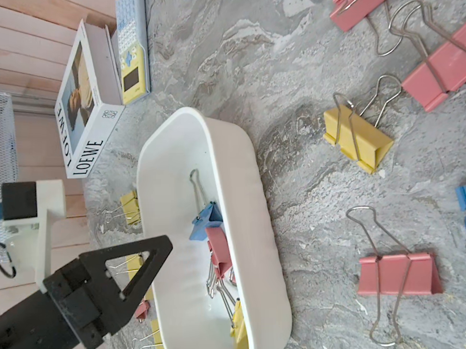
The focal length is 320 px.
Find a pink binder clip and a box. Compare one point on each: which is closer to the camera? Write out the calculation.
Pink binder clip: at (406, 273), depth ≈ 21.5 cm
Box: at (89, 105), depth ≈ 58.3 cm
Comparison: 21.5 < 58.3
Closer: pink binder clip
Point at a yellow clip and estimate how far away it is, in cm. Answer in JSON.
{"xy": [130, 219], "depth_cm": 54.2}
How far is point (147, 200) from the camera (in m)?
0.39
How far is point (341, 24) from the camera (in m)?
0.24
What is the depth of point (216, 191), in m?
0.38
